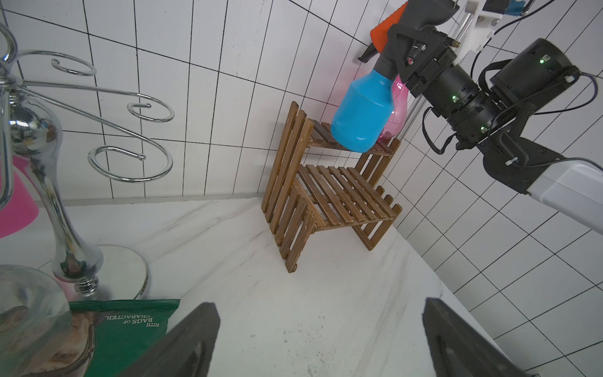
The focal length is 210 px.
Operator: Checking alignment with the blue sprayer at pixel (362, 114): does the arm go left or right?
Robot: right
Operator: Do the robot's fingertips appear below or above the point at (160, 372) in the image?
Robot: above
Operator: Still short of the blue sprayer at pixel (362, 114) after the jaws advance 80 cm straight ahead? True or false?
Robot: false
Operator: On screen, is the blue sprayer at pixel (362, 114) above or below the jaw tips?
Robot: above
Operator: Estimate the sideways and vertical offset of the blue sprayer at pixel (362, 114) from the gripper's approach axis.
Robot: 8.8 cm right and 3.2 cm up
